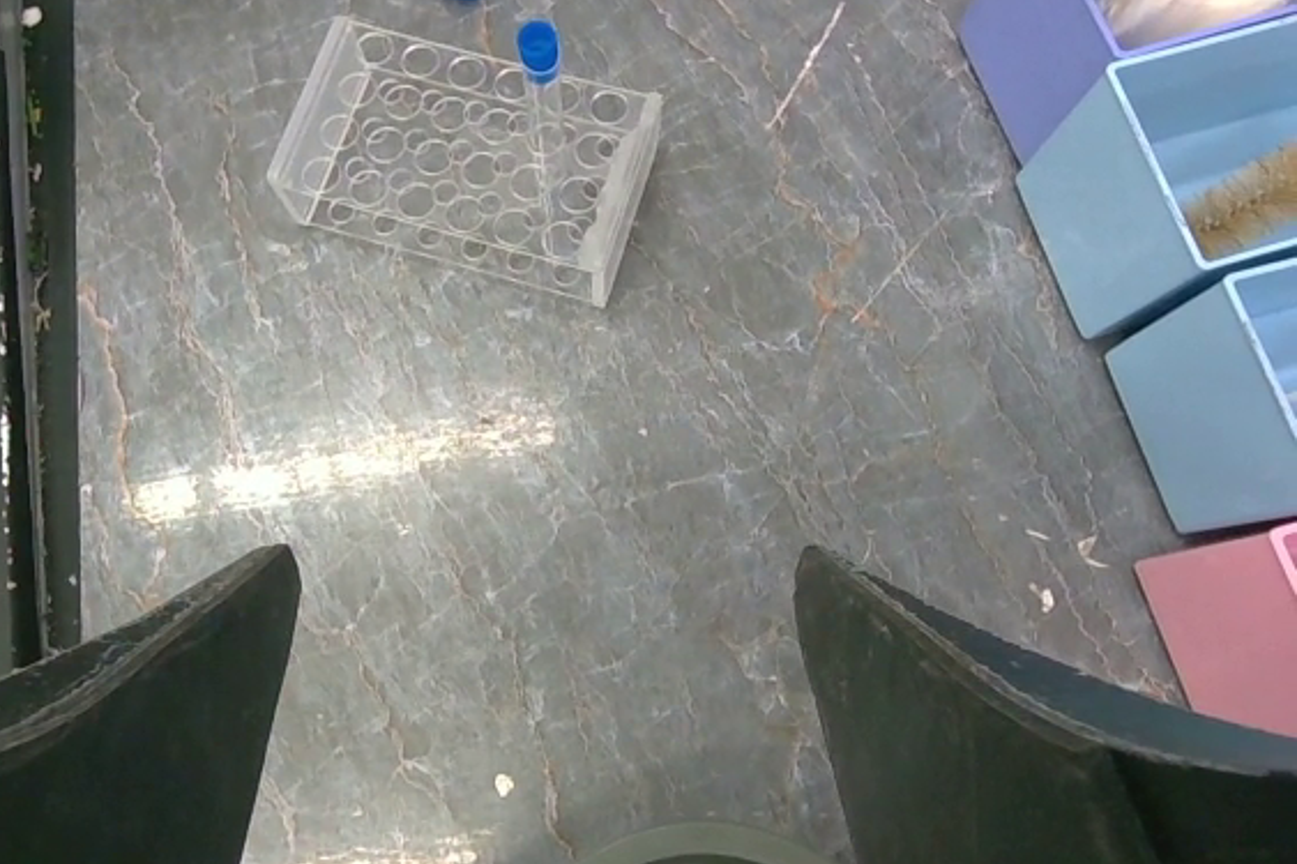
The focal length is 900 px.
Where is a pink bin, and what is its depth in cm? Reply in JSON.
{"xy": [1222, 597], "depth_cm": 27.8}
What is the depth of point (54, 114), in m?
0.391
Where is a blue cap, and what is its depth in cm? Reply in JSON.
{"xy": [537, 33], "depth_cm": 28.3}
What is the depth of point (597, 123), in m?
0.366
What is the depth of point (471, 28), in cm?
38.5
